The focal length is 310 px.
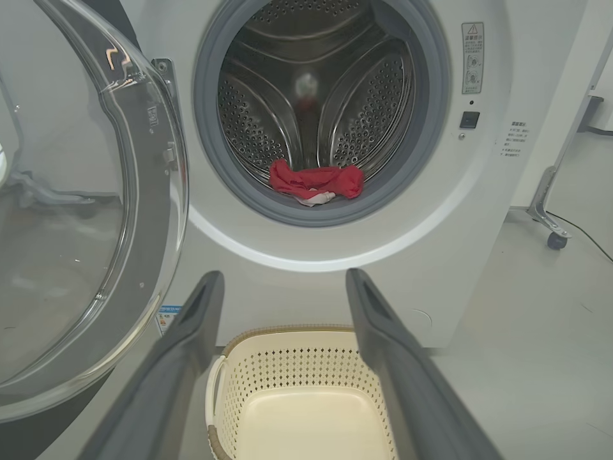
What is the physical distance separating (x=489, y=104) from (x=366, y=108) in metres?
0.304

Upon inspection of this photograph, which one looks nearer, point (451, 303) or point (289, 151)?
point (451, 303)

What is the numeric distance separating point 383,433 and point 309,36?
2.272ft

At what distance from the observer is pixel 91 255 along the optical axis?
0.254 meters

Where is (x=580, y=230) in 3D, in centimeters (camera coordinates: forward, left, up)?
(114.4, -95.2, -0.3)

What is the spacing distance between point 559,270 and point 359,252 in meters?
0.767

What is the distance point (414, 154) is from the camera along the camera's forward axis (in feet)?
1.384

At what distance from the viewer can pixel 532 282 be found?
34.38 inches

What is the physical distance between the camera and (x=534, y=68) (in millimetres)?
361

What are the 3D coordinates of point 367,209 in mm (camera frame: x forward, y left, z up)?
(457, -85, 29)

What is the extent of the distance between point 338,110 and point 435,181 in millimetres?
321

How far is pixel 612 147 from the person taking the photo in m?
2.267

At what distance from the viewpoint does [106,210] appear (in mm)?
265

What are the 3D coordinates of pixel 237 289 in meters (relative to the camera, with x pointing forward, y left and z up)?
(0.501, 0.113, -0.098)

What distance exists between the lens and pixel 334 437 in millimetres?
475

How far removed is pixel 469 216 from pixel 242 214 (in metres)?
0.321

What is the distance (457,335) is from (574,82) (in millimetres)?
805

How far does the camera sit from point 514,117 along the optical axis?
38.8 cm

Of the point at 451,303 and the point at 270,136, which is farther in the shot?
the point at 270,136

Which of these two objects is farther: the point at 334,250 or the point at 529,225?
the point at 529,225

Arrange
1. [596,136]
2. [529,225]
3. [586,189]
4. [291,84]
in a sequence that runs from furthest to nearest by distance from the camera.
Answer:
1. [596,136]
2. [586,189]
3. [529,225]
4. [291,84]

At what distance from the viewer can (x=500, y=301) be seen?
79.3 centimetres

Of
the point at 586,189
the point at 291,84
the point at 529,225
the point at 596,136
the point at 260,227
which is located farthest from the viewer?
the point at 596,136
